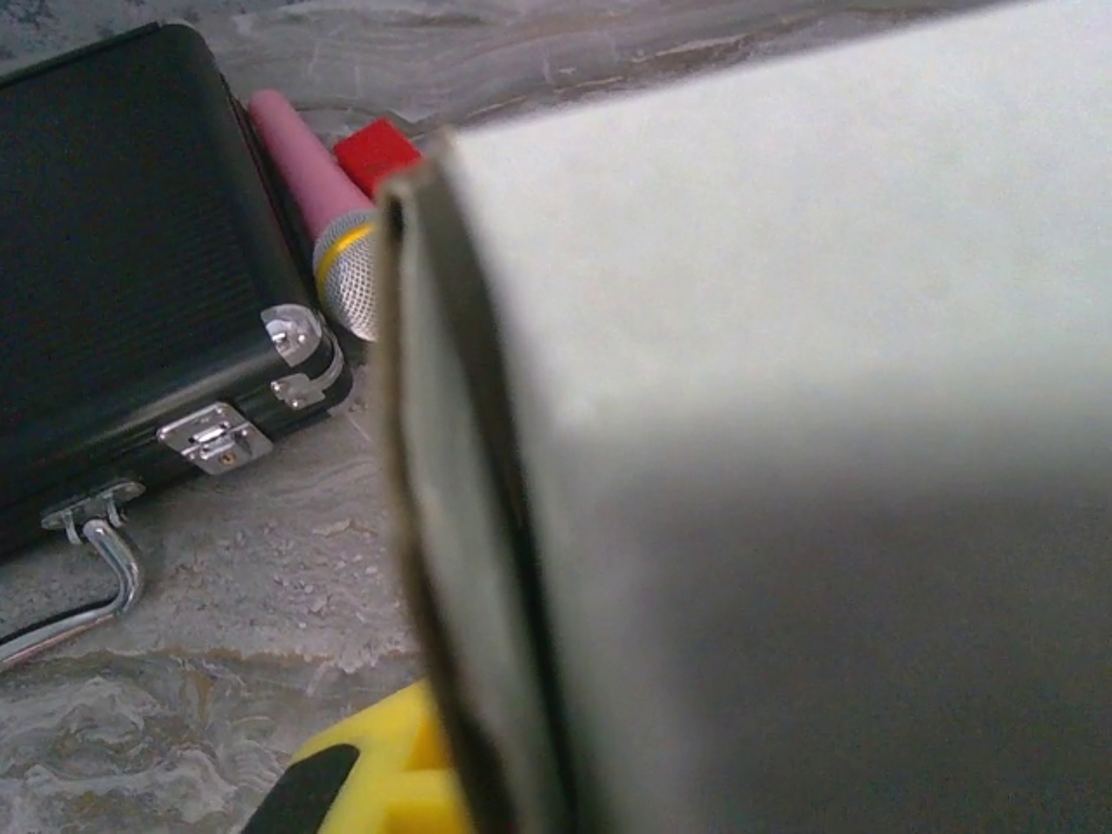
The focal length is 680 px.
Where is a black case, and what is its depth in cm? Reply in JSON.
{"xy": [157, 277], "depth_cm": 24.3}
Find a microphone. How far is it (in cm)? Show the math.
Position in the image: (337, 212)
Edge pixels: (304, 220), (366, 197)
Apparent span = sqrt((366 - 304)^2 + (220 - 197)^2) = 66 px
Actual span ≈ 2.8 cm
Depth = focal length * actual span / apparent span = 680 * 2.8 / 66 = 28.8 cm
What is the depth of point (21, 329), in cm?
23.8
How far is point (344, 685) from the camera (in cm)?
24.3
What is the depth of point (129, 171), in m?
0.268
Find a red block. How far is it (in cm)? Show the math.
Position in the image: (376, 152)
Edge pixels: (348, 176), (400, 132)
Apparent span = sqrt((400 - 348)^2 + (176 - 132)^2) = 68 px
Actual span ≈ 3.3 cm
Depth = focal length * actual span / apparent span = 680 * 3.3 / 68 = 33.0 cm
